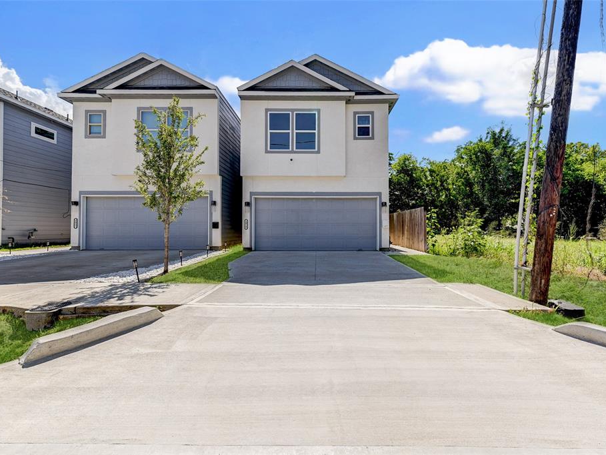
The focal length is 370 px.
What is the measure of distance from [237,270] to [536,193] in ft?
70.6

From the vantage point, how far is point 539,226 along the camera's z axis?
6212mm

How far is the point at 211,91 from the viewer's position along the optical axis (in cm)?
1482

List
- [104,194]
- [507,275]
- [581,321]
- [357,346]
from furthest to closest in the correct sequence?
[104,194] → [507,275] → [581,321] → [357,346]

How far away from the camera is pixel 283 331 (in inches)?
197

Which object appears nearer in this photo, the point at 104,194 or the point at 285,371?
the point at 285,371

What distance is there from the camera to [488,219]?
2503 centimetres

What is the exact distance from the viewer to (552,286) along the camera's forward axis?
294 inches

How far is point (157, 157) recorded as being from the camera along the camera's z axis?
30.0 feet

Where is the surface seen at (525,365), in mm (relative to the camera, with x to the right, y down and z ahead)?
(2335, 1447, 3861)

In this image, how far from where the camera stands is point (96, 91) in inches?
609

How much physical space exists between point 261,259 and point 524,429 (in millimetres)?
9938

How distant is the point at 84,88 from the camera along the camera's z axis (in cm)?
1576

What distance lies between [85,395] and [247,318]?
98.0 inches

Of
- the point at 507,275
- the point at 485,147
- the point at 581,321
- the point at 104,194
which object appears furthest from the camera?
the point at 485,147

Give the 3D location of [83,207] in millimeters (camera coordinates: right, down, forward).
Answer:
(-9008, -834, 15646)

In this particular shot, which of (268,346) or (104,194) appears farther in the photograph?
(104,194)

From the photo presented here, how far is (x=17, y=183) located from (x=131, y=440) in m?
18.2

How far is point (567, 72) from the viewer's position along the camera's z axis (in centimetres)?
599

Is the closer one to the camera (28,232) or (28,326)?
(28,326)

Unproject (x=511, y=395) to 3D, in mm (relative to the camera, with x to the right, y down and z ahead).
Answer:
(1820, 1461, 3205)

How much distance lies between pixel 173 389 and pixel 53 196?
1903cm

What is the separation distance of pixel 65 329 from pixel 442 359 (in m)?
5.14
